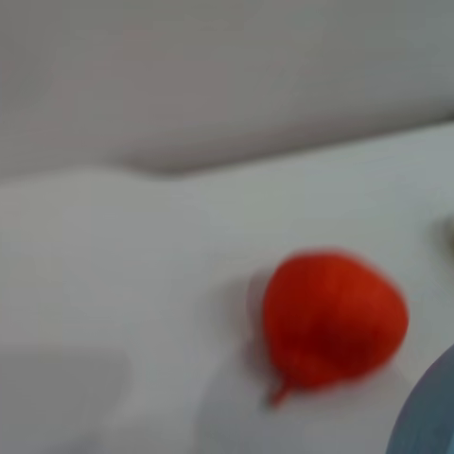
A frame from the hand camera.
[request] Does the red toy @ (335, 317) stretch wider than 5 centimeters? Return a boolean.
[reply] true
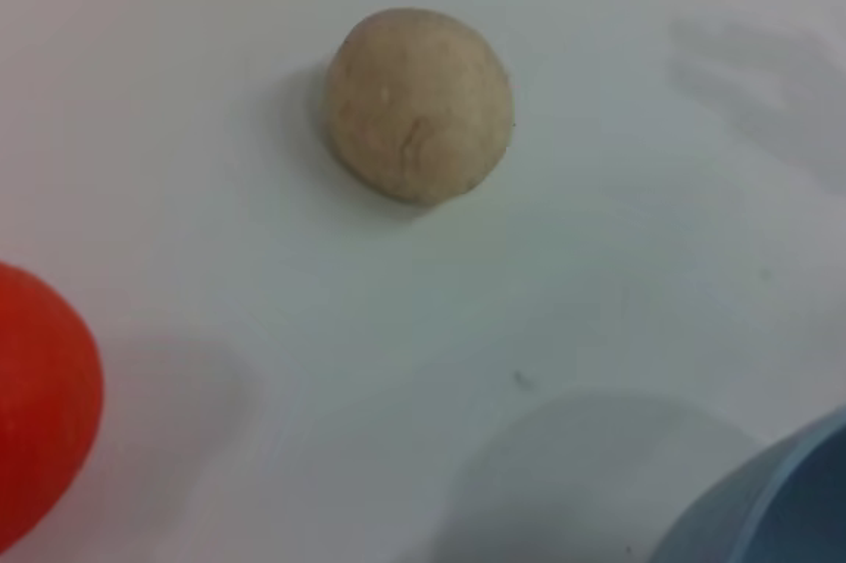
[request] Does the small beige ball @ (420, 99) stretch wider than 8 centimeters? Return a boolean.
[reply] false
